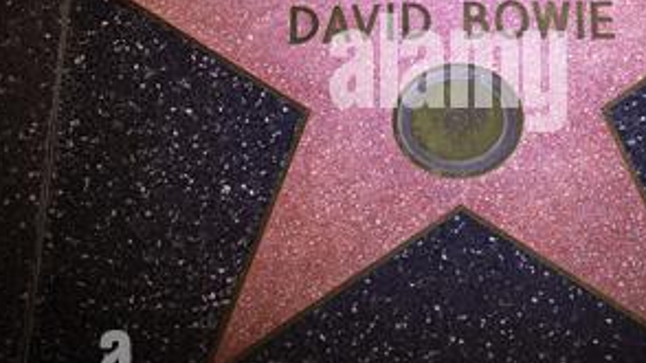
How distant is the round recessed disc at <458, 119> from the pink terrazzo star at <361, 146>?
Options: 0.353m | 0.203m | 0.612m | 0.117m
0.117m
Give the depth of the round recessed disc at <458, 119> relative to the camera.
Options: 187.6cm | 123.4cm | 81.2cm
123.4cm
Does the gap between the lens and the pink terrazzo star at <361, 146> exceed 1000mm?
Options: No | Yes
Yes
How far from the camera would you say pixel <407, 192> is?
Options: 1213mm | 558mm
1213mm
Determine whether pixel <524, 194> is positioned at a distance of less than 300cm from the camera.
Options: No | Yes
Yes
